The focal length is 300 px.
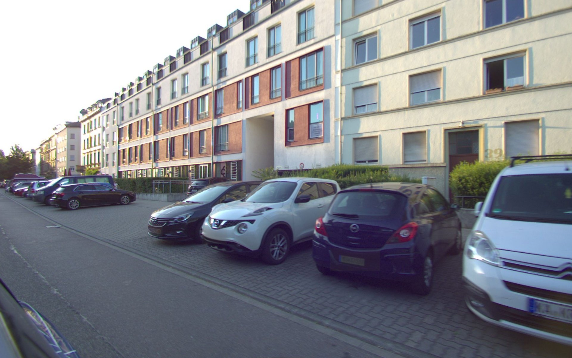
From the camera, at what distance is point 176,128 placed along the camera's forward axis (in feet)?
115

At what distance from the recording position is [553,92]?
40.5 ft

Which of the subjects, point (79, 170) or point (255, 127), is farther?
point (79, 170)

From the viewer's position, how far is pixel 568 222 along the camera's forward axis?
283 centimetres

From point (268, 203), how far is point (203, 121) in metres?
26.7

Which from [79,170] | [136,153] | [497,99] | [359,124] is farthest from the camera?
[79,170]

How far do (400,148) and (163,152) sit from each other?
3006 cm

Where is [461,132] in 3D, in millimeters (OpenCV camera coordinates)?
(8992, -2213, 14857)

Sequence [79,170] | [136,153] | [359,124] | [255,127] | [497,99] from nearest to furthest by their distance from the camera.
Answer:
[497,99] → [359,124] → [255,127] → [136,153] → [79,170]

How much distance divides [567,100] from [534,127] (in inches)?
54.8

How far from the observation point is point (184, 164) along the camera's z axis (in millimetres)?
33481

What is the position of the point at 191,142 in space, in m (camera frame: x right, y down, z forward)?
(-9.82, -3.80, 32.42)

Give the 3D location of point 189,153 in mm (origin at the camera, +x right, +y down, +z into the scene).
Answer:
(-10092, -2607, 32643)

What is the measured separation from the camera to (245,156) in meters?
25.8

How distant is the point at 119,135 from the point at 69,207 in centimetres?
3782

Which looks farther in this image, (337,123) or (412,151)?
(337,123)

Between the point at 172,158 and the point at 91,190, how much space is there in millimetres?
18404

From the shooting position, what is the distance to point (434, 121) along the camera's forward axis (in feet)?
50.3

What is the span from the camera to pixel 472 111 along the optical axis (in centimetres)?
1421

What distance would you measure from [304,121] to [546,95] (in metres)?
12.8

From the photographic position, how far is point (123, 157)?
48461 millimetres

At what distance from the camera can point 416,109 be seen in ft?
52.2

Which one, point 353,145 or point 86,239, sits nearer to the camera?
point 86,239
